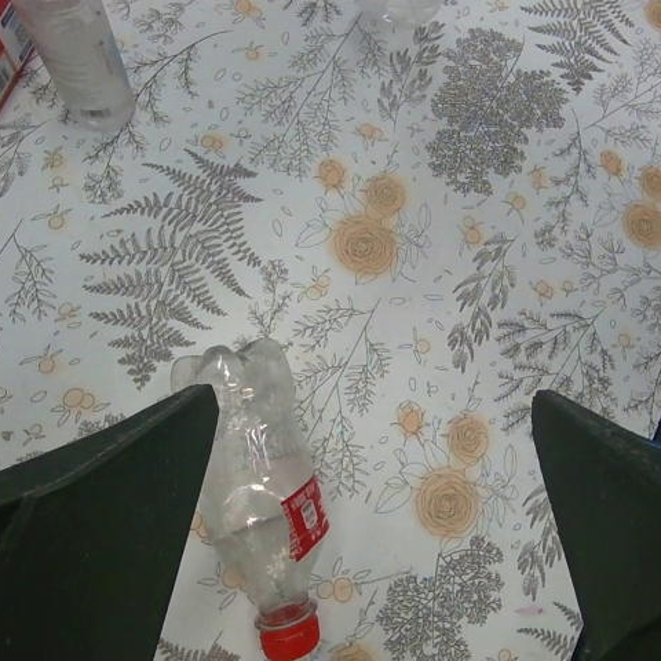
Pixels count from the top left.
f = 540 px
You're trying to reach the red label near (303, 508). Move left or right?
Looks like left.

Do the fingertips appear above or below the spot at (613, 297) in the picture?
The fingertips appear below the spot at (613, 297) in the picture.

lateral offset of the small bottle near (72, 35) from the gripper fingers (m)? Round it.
0.16 meters left, more or less.

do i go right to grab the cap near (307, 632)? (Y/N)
N

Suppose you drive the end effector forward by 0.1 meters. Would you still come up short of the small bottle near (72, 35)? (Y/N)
Y

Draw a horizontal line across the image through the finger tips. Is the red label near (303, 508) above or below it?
In the image, the red label near (303, 508) is below the finger tips.

